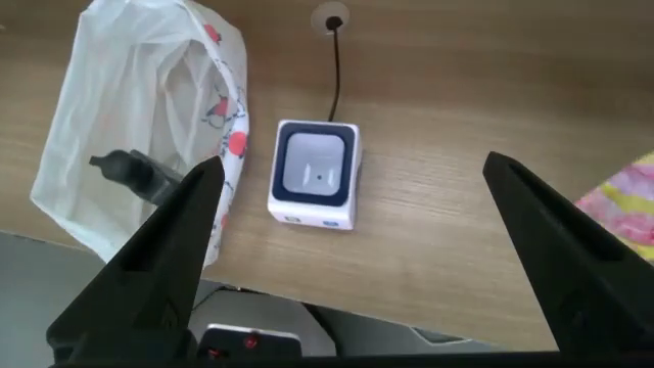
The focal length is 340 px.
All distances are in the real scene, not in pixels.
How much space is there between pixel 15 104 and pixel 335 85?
1.683ft

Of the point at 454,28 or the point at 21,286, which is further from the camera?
the point at 21,286

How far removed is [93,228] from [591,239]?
0.462 m

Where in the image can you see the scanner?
(314, 175)

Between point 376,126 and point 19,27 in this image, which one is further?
point 19,27

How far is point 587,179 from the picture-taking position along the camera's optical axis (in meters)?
0.387

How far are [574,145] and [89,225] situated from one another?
59.0 centimetres

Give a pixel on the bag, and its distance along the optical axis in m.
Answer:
[134,112], 0.443 m

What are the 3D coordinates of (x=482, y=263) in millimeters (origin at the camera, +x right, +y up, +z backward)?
(175, -92, -372)

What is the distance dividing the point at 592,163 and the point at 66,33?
0.810 metres

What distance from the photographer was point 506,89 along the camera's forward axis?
0.435 metres

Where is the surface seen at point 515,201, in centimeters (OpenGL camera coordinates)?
(5.8, -0.6, -10.2)

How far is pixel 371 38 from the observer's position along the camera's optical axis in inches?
19.12

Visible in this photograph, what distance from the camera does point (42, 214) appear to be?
0.461 metres

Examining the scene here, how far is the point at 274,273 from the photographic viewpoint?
398 mm

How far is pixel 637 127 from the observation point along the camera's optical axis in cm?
40.1

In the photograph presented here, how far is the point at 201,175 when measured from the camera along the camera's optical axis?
10.7cm

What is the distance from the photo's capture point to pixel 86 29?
1.295 feet

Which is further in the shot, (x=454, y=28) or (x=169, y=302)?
(x=454, y=28)

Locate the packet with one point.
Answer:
(628, 199)
